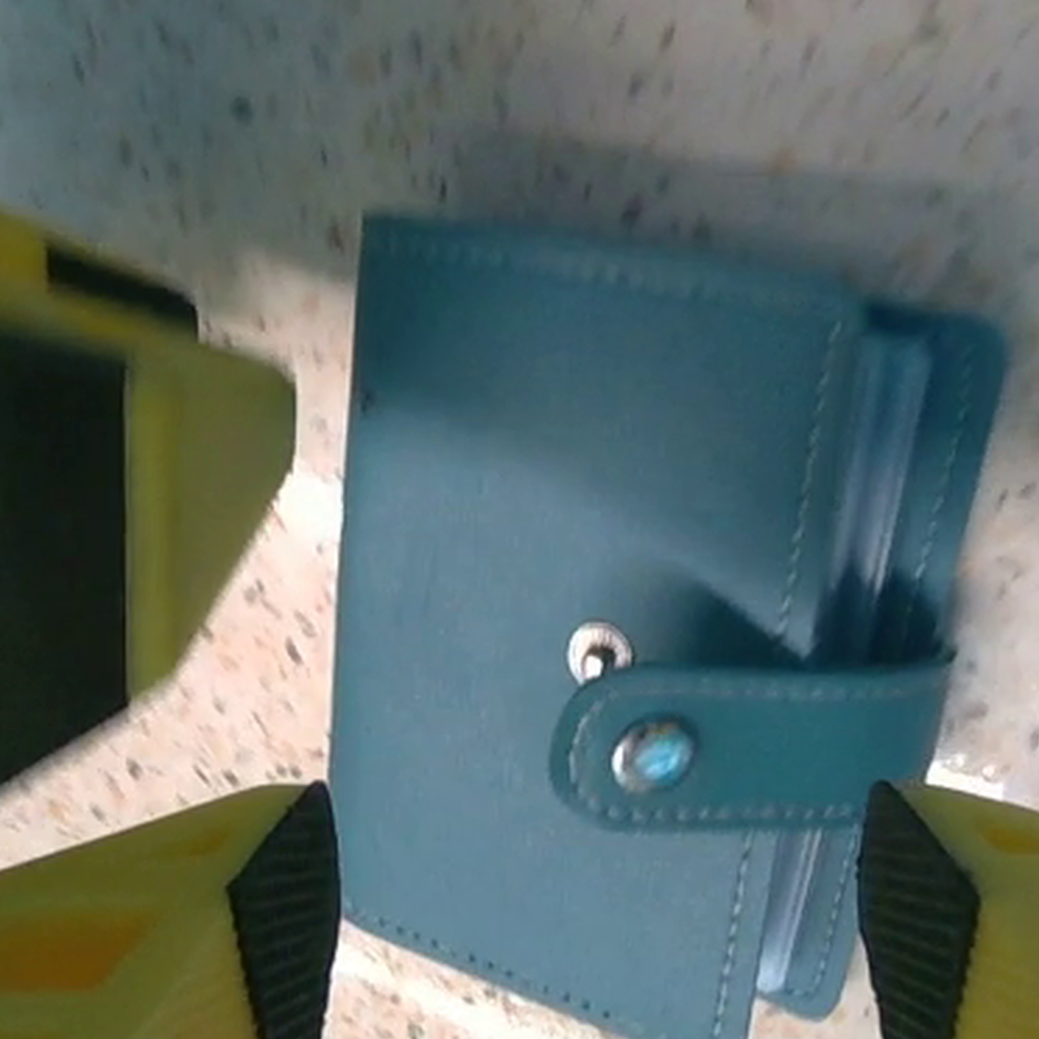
What depth does the camera see the card holder at (mm)? Tell me briefly.
Approximately 139mm.

Give me the width of the card holder, please. Measure in mm. Answer in a sentence.
My estimate is 84mm.

